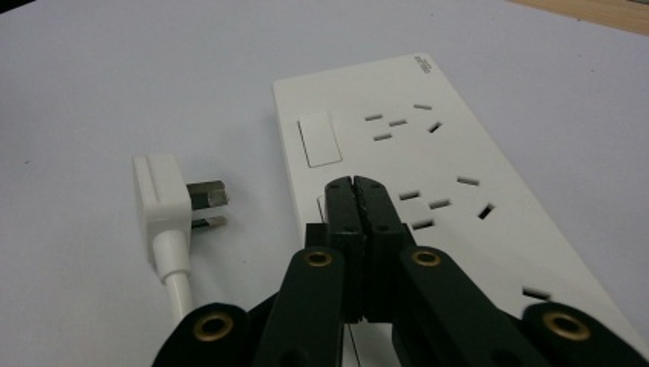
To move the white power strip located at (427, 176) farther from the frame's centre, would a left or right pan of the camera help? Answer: Left.
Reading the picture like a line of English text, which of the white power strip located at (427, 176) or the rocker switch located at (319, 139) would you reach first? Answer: The rocker switch.
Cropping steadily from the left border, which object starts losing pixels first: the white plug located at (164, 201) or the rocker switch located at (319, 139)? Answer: The white plug.
